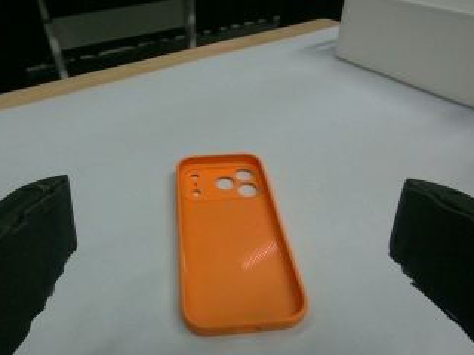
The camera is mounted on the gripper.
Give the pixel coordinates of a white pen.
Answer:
I can't tell, because I don't see any white pen.
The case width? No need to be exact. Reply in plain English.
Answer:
In reality, the case is 77 millimetres wide.
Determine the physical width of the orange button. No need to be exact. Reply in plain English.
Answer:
I don't see the orange button anywhere in the frame.
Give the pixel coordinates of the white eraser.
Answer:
I can't tell, because I don't see any white eraser.
